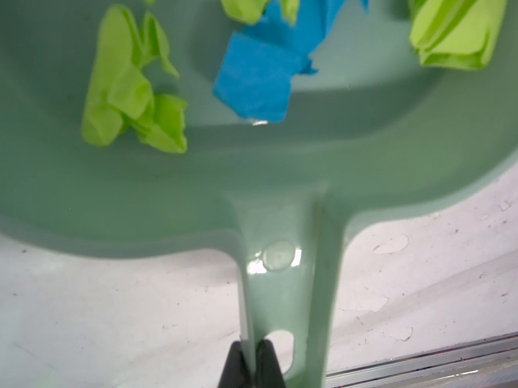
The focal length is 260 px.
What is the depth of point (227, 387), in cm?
6.9
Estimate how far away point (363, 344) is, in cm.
18.6
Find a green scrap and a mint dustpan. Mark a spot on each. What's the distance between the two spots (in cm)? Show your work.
Green scrap: pixel (458, 11), depth: about 6.3 cm
Mint dustpan: pixel (397, 136), depth: about 8.4 cm
Difference in the image plane: about 2.3 cm
Depth difference = 8.4 - 6.3 = 2.1 cm
Total distance = sqrt(difference in the image plane^2 + depth difference^2) = sqrt(2.3^2 + 2.1^2) = 3.1 cm
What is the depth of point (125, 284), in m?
0.110
